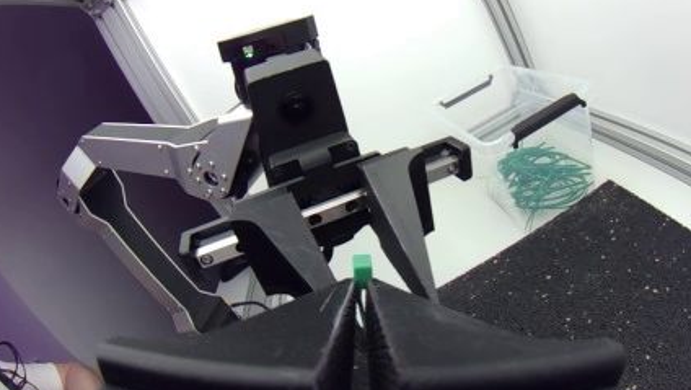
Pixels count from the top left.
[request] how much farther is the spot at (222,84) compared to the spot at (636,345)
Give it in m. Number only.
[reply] 0.49
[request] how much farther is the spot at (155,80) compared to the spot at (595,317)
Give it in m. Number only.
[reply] 0.38
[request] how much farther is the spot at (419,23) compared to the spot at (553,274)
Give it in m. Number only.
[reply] 0.32
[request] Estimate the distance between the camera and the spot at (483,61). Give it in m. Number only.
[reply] 0.76
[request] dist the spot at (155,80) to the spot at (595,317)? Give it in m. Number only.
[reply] 0.86
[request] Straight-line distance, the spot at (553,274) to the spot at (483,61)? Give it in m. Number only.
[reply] 0.55
